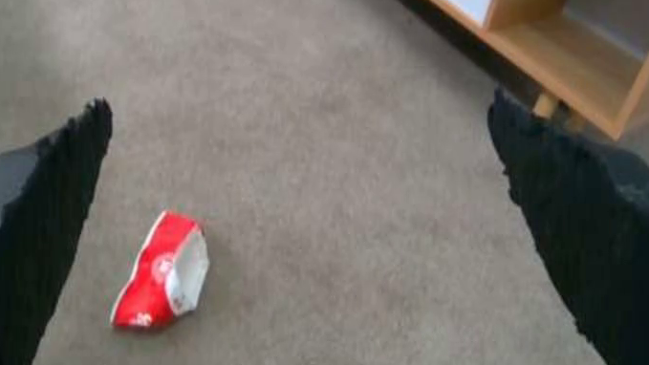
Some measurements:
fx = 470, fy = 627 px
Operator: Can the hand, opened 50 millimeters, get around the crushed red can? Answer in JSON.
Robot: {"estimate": false}
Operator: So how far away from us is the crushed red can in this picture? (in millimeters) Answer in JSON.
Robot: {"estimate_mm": 636}
